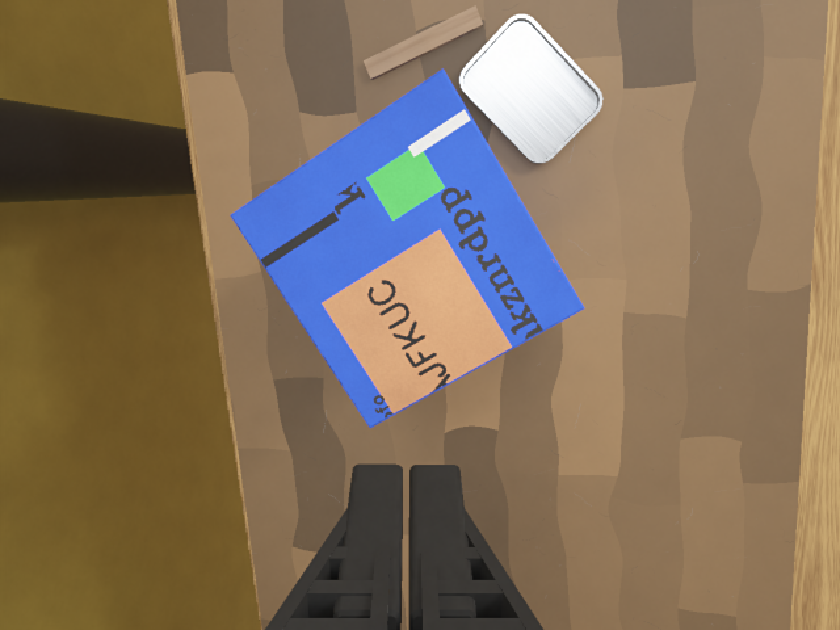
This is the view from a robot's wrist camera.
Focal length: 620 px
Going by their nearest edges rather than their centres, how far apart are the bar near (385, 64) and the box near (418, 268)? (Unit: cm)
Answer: 5
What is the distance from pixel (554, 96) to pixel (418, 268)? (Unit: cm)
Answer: 22
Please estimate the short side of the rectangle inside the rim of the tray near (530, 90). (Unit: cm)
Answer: 5
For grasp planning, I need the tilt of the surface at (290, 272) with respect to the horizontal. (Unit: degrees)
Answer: 0
